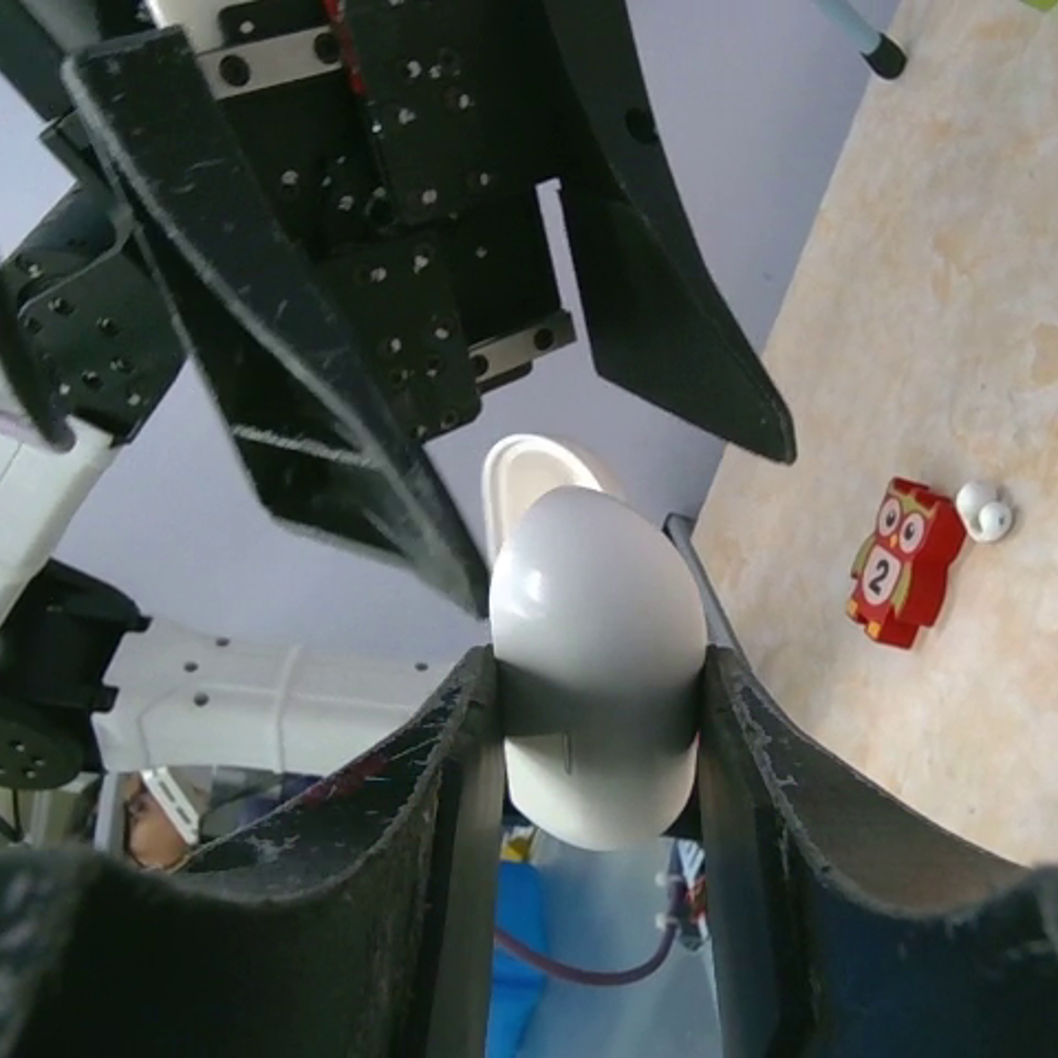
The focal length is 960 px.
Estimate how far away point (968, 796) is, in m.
0.370
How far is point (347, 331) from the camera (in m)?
0.178
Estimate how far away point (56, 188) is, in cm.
63.8
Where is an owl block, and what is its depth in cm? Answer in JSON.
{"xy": [918, 541], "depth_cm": 41.6}
